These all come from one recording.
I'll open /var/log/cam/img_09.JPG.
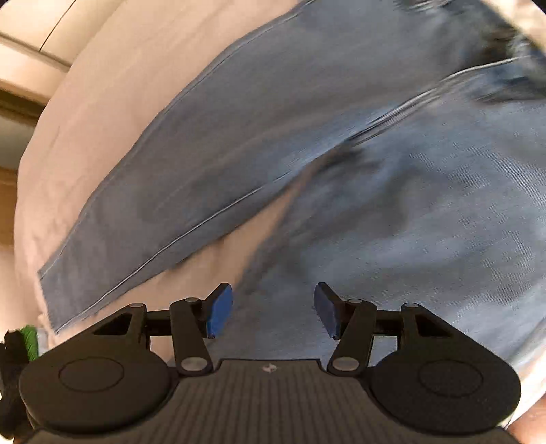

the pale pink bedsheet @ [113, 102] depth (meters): 0.41
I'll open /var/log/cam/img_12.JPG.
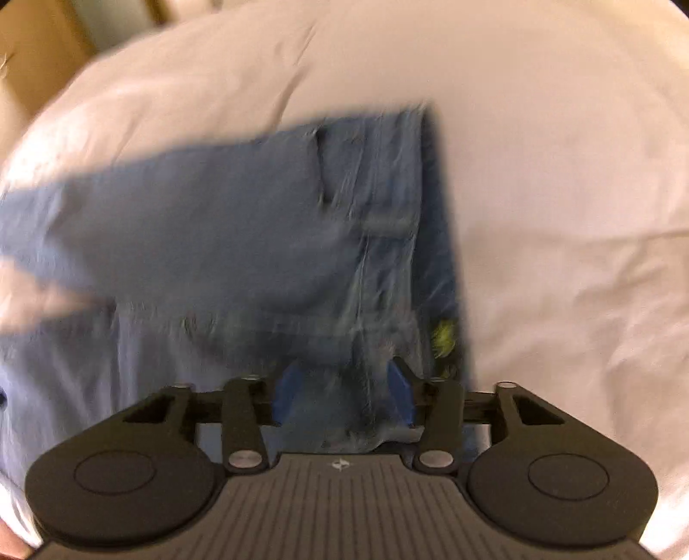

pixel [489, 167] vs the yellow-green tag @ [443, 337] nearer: yellow-green tag @ [443, 337]
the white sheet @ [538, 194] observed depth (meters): 0.23
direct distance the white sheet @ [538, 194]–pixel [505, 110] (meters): 0.08
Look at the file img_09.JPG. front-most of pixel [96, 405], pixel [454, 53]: pixel [96, 405]
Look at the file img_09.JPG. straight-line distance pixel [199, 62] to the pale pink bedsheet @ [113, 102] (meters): 0.24
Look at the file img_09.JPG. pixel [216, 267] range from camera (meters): 0.26
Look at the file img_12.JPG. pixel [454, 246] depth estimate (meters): 0.23
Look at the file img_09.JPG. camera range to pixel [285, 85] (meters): 0.24
